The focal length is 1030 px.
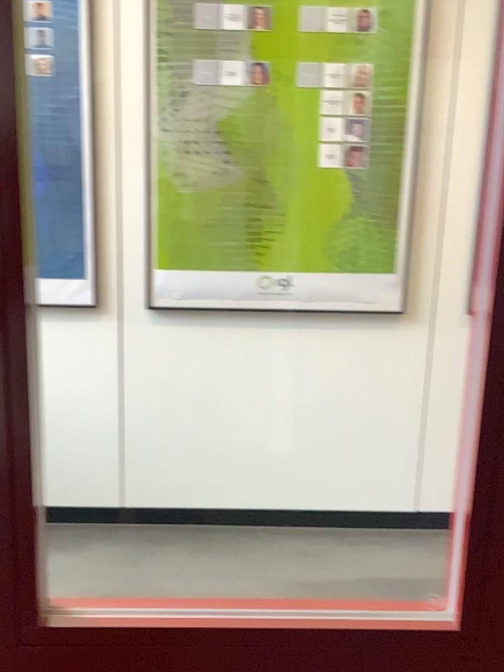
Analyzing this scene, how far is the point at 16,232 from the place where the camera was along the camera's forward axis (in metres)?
0.88

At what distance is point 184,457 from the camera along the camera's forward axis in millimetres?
3754

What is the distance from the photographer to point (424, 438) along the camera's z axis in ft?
12.5

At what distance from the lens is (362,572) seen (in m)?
3.63

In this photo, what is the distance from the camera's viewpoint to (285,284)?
3.62m

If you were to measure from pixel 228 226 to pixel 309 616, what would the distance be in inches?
105

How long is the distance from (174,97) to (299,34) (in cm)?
45

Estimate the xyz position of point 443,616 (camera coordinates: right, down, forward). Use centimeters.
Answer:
(19, 27, 99)

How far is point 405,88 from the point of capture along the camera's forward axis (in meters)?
3.51

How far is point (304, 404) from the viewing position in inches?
148

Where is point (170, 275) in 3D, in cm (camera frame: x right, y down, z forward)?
(-28, -21, 353)

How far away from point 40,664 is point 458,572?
42cm

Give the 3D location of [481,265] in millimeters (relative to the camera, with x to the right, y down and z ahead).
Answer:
(199, -60, 896)

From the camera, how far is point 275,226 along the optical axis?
3558 mm

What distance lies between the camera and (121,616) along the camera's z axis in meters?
0.99
